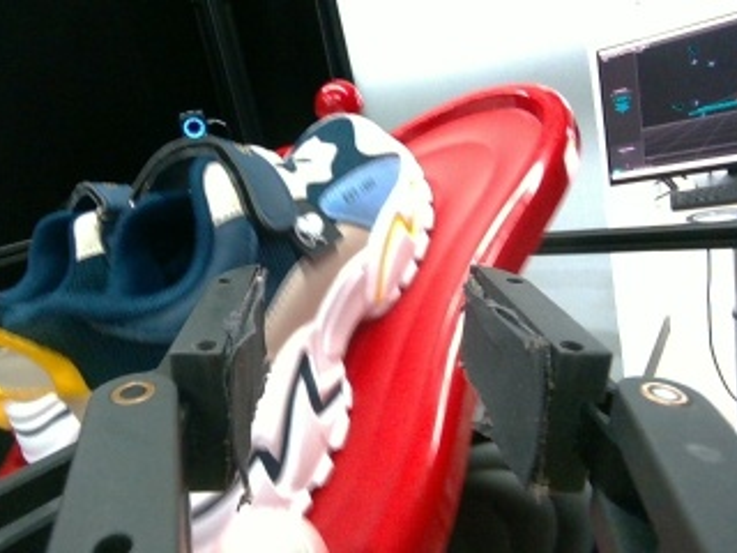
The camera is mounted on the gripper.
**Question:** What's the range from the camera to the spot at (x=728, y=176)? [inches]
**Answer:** Around 54.1 inches.

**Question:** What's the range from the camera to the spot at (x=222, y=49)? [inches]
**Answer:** Around 54.3 inches.

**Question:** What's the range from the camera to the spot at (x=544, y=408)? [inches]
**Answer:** Around 2.9 inches.

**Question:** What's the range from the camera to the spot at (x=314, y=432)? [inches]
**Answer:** Around 6.7 inches.

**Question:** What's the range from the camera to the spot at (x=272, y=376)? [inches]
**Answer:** Around 6.5 inches.

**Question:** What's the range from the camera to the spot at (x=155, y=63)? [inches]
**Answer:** Around 50.5 inches.

